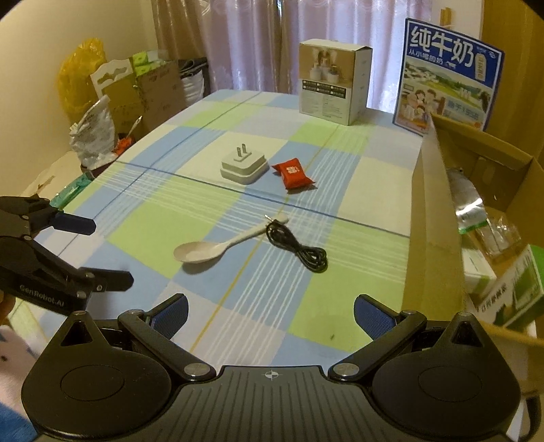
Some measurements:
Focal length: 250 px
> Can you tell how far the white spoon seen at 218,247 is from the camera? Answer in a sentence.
From the viewpoint of this photo, the white spoon seen at 218,247 is 30.6 centimetres away.
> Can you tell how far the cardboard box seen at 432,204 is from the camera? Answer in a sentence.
From the viewpoint of this photo, the cardboard box seen at 432,204 is 21.6 centimetres away.
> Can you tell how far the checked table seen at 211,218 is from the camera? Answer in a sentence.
From the viewpoint of this photo, the checked table seen at 211,218 is 34.6 centimetres away.
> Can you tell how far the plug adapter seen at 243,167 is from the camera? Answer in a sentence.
From the viewpoint of this photo, the plug adapter seen at 243,167 is 37.5 centimetres away.
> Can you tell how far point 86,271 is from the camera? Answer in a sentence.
From the viewpoint of this photo, point 86,271 is 14.8 centimetres away.
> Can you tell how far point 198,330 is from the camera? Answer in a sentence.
From the viewpoint of this photo, point 198,330 is 23.6 centimetres away.
